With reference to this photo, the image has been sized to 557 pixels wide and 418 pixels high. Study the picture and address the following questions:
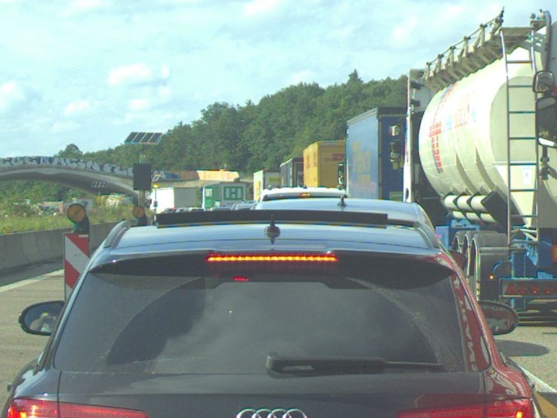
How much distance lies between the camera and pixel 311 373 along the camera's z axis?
6.50m

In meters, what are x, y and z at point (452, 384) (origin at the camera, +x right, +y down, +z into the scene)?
(0.50, 0.50, 6.46)

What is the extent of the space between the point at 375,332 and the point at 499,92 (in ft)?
72.4

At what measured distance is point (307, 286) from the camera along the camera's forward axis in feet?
22.8

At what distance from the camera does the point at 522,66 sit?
26.6m

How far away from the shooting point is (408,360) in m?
6.62

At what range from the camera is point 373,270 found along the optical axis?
680 cm

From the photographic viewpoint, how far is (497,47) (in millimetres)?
28837

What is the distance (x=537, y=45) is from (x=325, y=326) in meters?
20.7

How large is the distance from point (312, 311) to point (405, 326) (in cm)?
29

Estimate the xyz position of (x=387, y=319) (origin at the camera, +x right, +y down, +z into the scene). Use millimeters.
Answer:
(314, 314, 6437)

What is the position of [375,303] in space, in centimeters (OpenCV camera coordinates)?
(28, 27, 649)

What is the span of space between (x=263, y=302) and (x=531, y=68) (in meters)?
19.9

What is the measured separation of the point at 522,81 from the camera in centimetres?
2612

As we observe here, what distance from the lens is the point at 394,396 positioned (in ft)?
21.1

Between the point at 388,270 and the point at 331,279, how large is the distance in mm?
257

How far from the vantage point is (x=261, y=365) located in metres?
6.49
